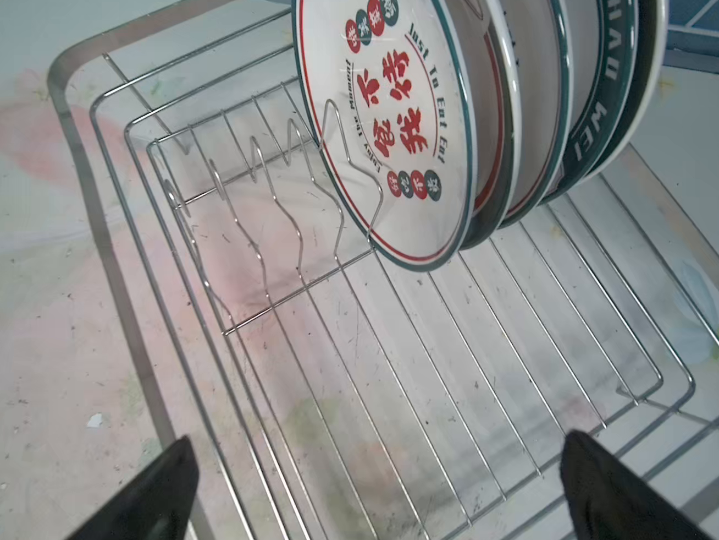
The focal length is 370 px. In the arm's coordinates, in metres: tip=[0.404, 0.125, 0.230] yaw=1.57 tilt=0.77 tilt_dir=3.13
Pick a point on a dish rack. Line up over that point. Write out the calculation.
Dish rack: pixel (374, 395)
Spot straight below the gripper: (366, 393)
Gap right in the picture ≈ 0.007 m
Gap up in the picture ≈ -0.001 m
Picture right, in the arm's axes = (cos(yaw), sin(yaw)) = (cos(1.57), sin(1.57)) = (0.001, 1.000)
Picture up, in the arm's axes = (-sin(yaw), cos(yaw)) = (-1.000, 0.001)
Move = gap right · picture right + gap up · picture up = 0.007 · (0.001, 1.000) + (-0.001) · (-1.000, 0.001) = (0.001, 0.007) m
Target = tip + move = (0.404, 0.125) + (0.001, 0.007) = (0.405, 0.132) m
Length of the move = √(0.001² + 0.007²) = 0.007 m
Lined up before the move (within 0.02 m)? 0.007 < 0.02, so yes
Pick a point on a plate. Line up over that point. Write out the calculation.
Plate: pixel (374, 37)
Spot straight below the gripper: (366, 393)
Gap right in the picture ≈ 0.004 m
Gap up in the picture ≈ 0.193 m
Picture right, in the arm's axes = (cos(yaw), sin(yaw)) = (cos(1.57), sin(1.57)) = (0.001, 1.000)
Picture up, in the arm's axes = (-sin(yaw), cos(yaw)) = (-1.000, 0.001)
Move = gap right · picture right + gap up · picture up = 0.004 · (0.001, 1.000) + 0.193 · (-1.000, 0.001) = (-0.193, 0.004) m
Target = tip + move = (0.404, 0.125) + (-0.193, 0.004) = (0.211, 0.129) m
Length of the move = √((-0.193)² + 0.004²) = 0.193 m
Lined up before the move (within 0.02 m)? 0.193 ≥ 0.02, so no
